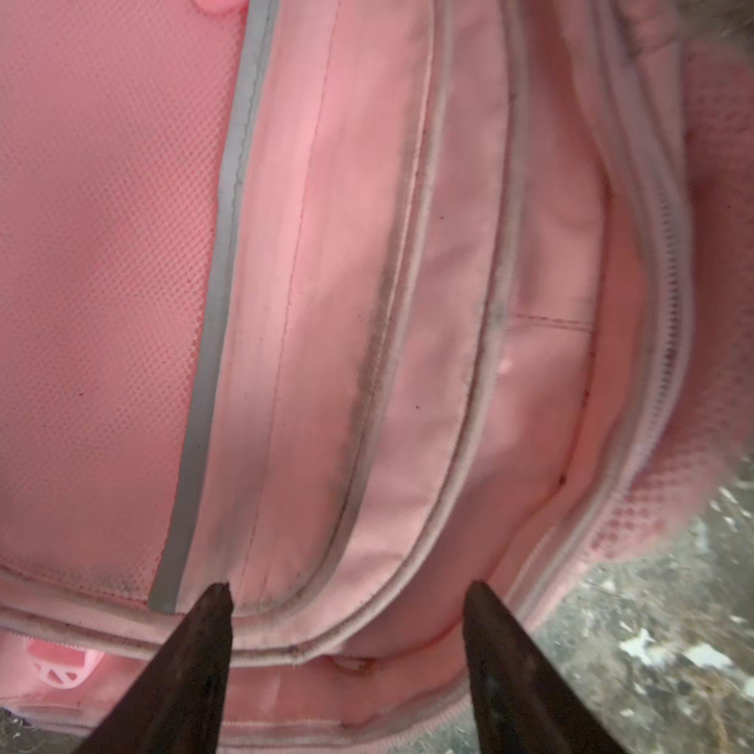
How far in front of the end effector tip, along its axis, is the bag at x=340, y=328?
Around 4.6 centimeters forward.
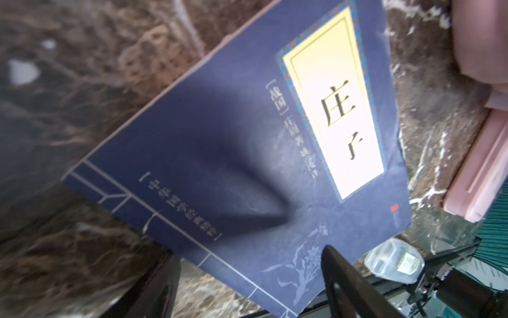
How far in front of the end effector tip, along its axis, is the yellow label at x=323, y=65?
Around 2.0 centimeters forward.
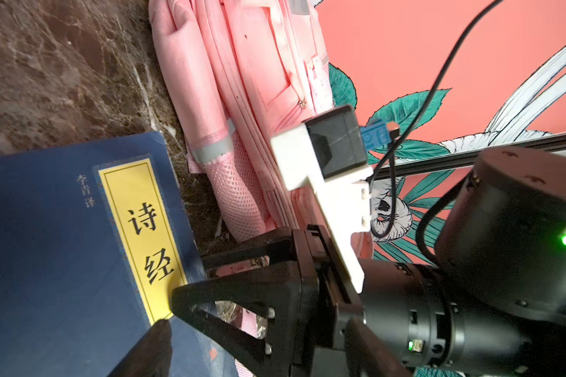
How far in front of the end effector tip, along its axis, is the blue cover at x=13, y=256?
Around 2.0 centimeters forward.
